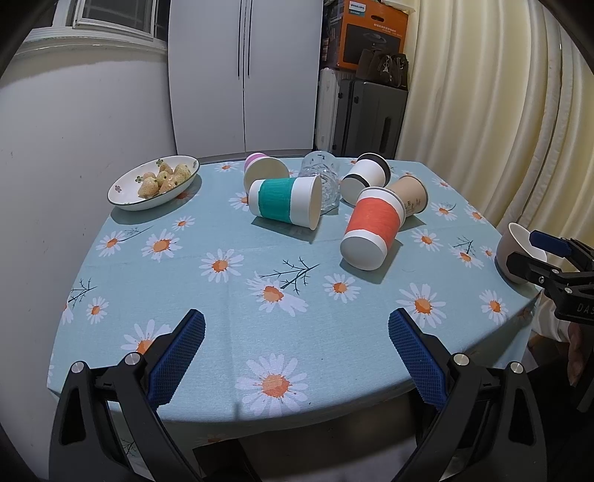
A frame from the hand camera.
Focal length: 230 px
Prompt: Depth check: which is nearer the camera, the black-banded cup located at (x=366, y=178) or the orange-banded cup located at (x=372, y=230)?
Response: The orange-banded cup.

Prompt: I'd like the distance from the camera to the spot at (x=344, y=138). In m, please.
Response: 1.24 m.

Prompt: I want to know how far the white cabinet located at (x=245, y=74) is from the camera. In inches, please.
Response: 45 in.

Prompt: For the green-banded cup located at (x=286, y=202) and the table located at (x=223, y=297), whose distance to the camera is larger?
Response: The green-banded cup.

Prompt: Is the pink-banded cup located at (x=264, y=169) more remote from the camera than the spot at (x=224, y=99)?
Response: Nope.

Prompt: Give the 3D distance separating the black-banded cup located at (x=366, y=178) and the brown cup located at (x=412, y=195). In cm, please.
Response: 8 cm.

